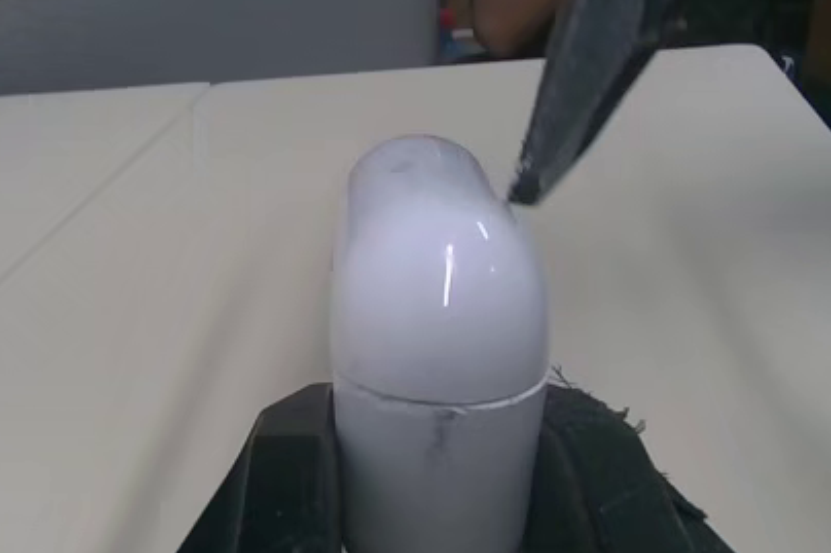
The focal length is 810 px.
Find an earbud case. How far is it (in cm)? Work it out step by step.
Position in the image: (437, 356)
Edge pixels: (332, 367), (548, 367)
Apparent size = 548 - 332 = 216 px
Real size: about 2.0 cm
Distance from the camera = focal length * real size / apparent size = 810 * 2.0 / 216 = 7.5 cm
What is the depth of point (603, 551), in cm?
6.3
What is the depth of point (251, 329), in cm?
32.6
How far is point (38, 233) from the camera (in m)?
0.449
